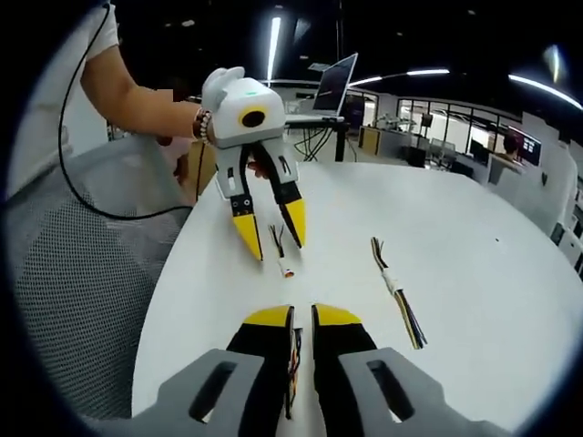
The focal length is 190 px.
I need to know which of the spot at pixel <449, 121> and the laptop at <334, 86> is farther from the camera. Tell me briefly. Looks like the spot at pixel <449, 121>.
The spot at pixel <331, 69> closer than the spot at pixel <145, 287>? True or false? false
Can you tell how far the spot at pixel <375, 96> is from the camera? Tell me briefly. About 5.09 metres.
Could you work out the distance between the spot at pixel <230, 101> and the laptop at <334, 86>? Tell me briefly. Best guess: 0.60 metres.
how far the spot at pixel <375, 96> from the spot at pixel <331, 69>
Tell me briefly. 6.23 metres or so.
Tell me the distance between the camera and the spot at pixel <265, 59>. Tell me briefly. Estimated at 3.67 metres.
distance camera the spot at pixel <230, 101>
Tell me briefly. Estimated at 0.14 metres.
